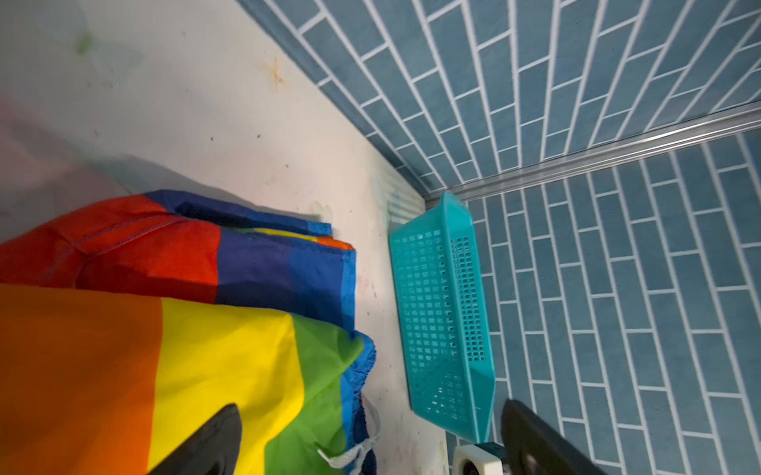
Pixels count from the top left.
Does the teal perforated basket at <434, 251> appear on the left or right relative to the tool tip?
Answer:
Should be right.
Given the gripper's current pointing direction, how far ahead of the fingertips is the teal perforated basket at <434, 251>?
Answer:
That'd be 28.5 centimeters.
